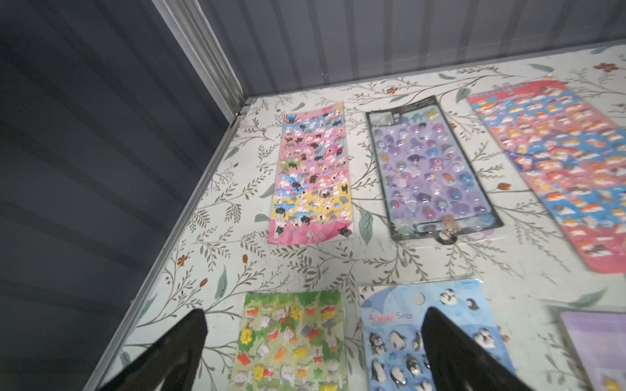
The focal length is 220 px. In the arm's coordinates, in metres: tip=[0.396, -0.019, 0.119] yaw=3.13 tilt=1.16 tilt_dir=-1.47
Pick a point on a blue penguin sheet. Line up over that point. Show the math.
Blue penguin sheet: at (394, 306)
Spot straight below the gripper: (345, 348)
Error right in the picture ≈ 0.044 m
Error up in the picture ≈ 0.027 m
Picture right, in the arm's axes = (cos(yaw), sin(yaw)) = (cos(3.13), sin(3.13)) = (-1.000, 0.012)
Picture up, in the arm's axes = (-sin(yaw), cos(yaw)) = (-0.012, -1.000)
Move = error right · picture right + error up · picture up = 0.044 · (-1.000, 0.012) + 0.027 · (-0.012, -1.000) = (-0.044, -0.026) m
Target = tip + move = (0.396, -0.019) + (-0.044, -0.026) = (0.352, -0.045) m
Length of the move = √((-0.044)² + (-0.026)²) = 0.051 m
Lined up already (within 0.02 m)? 0.051 ≥ 0.02, so no
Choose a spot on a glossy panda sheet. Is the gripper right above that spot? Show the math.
Glossy panda sheet: at (311, 205)
Spot straight below the gripper: (345, 348)
Error right in the picture ≈ -0.026 m
Error up in the picture ≈ 0.133 m
Picture right, in the arm's axes = (cos(yaw), sin(yaw)) = (cos(3.13), sin(3.13)) = (-1.000, 0.012)
Picture up, in the arm's axes = (-sin(yaw), cos(yaw)) = (-0.012, -1.000)
Move = error right · picture right + error up · picture up = -0.026 · (-1.000, 0.012) + 0.133 · (-0.012, -1.000) = (0.024, -0.133) m
Target = tip + move = (0.396, -0.019) + (0.024, -0.133) = (0.420, -0.152) m
Length of the move = √(0.024² + (-0.133)²) = 0.135 m
Lined up (within 0.02 m)? 0.135 ≥ 0.02, so no
